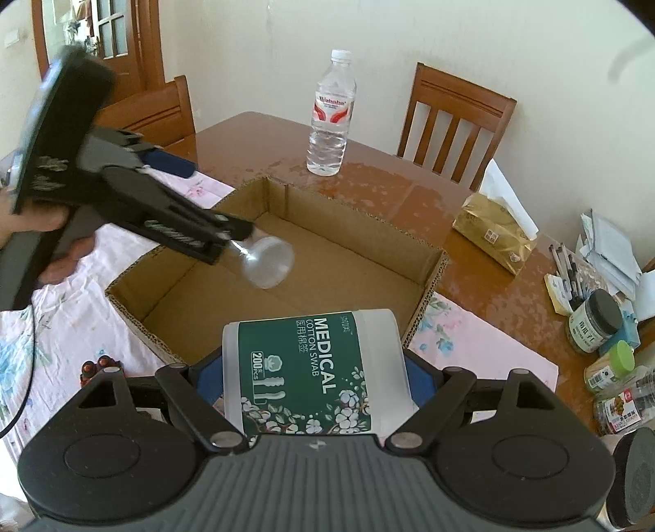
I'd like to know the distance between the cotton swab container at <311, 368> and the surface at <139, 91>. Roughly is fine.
90 inches
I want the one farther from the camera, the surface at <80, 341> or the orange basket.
can't see any orange basket
